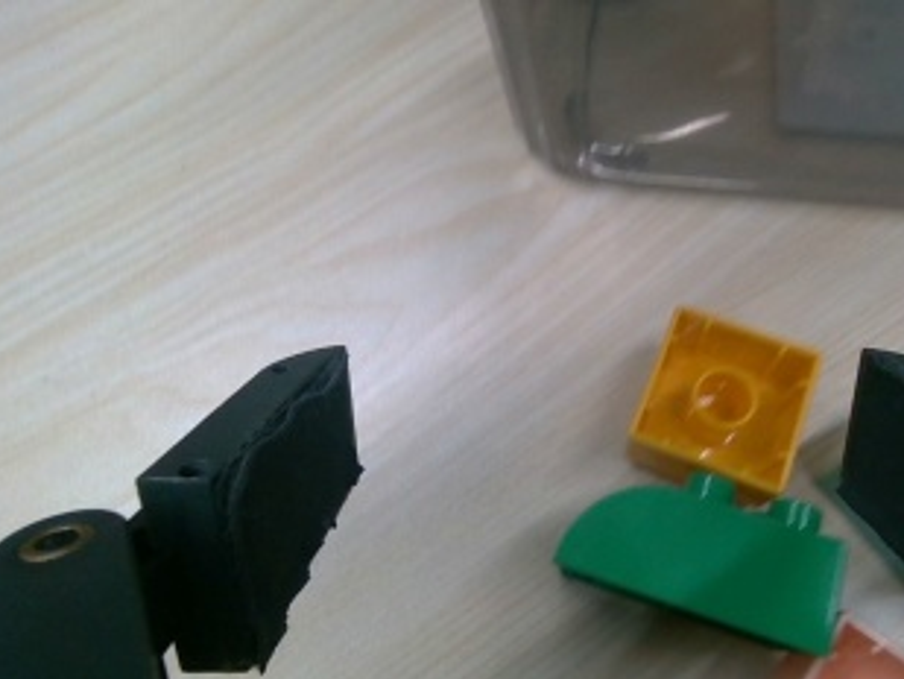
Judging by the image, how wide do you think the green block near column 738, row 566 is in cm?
about 2.5cm
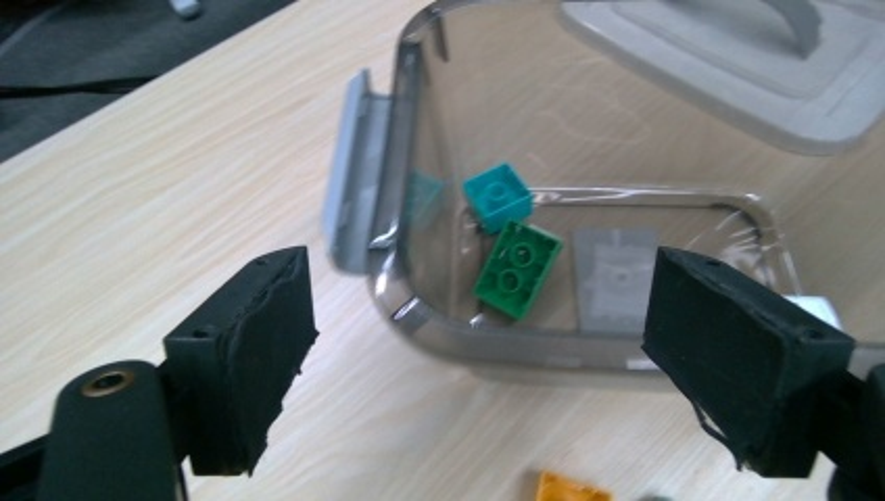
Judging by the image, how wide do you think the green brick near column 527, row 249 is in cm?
about 3.3cm
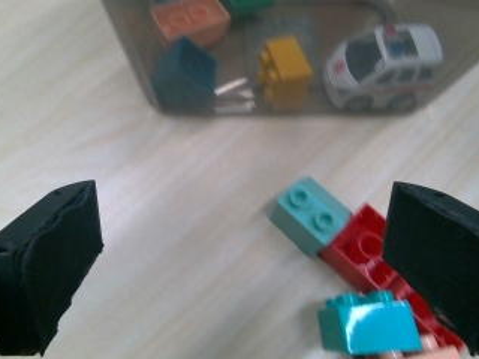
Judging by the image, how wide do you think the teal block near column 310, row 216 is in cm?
about 3.2cm
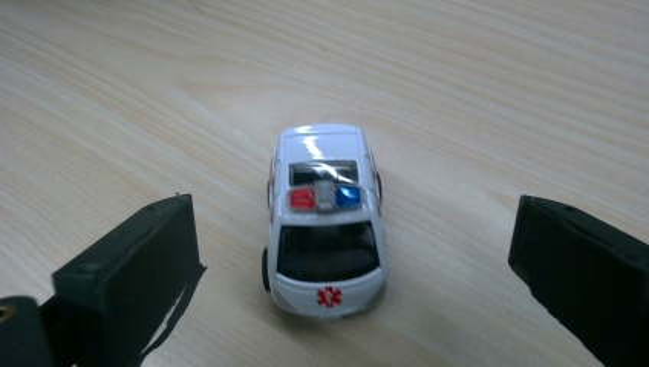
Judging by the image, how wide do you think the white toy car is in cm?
about 3.4cm
